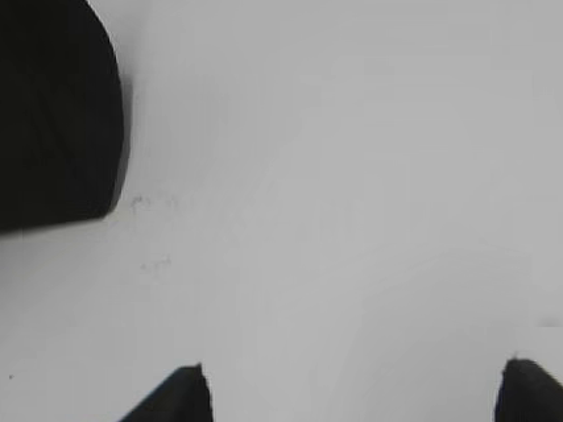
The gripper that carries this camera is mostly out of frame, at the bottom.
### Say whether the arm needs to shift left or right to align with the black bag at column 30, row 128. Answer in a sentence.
I'd say left.

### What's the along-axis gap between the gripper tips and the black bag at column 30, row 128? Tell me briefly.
Still 12 inches.

